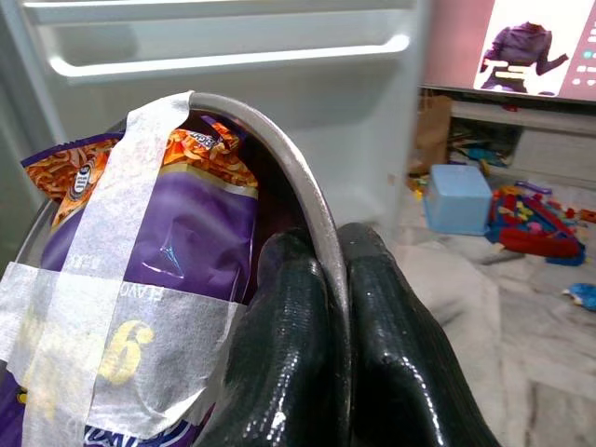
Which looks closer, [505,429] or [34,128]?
[34,128]

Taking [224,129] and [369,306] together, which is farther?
[224,129]

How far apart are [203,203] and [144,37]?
31.6 cm

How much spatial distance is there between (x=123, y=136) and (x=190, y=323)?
0.236 ft

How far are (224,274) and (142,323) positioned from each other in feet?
0.085

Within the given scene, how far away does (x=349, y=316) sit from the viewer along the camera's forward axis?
0.068 m

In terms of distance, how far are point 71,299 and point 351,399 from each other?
89 millimetres

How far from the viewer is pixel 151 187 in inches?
4.52

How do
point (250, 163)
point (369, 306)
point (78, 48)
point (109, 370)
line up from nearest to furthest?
point (369, 306) < point (109, 370) < point (250, 163) < point (78, 48)

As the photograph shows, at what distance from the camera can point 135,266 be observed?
0.106 meters

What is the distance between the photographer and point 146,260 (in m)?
0.106

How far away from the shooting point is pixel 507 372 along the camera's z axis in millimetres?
988

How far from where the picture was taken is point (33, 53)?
1.174ft

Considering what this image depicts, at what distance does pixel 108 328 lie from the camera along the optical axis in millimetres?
102

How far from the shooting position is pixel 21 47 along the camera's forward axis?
35.4 centimetres

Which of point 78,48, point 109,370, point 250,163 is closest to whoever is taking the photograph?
point 109,370

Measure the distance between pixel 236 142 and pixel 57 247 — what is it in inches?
2.74

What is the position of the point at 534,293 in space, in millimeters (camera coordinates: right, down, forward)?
(767, 242, 1215)

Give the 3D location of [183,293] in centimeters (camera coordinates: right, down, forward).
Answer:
(-3.2, 2.1, 10.5)

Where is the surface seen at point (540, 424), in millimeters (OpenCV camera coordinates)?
(576, 486, 891)

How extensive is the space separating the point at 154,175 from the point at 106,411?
0.217 feet

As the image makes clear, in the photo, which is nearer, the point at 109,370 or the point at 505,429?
the point at 109,370

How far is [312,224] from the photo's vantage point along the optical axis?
0.082 metres
